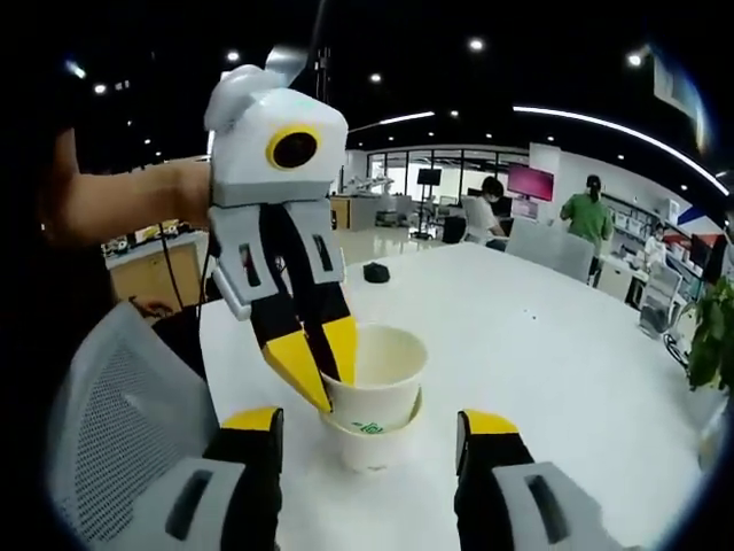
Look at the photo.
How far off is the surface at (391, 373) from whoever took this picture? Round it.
Its depth is about 17 centimeters.

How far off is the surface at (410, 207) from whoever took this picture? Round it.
Its depth is about 484 centimeters.

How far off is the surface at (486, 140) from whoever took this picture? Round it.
Its depth is about 402 centimeters.

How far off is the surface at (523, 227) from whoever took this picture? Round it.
Its depth is about 97 centimeters.

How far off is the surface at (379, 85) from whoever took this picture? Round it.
Its depth is about 270 centimeters.

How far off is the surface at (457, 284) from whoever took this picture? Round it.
Its depth is about 64 centimeters.

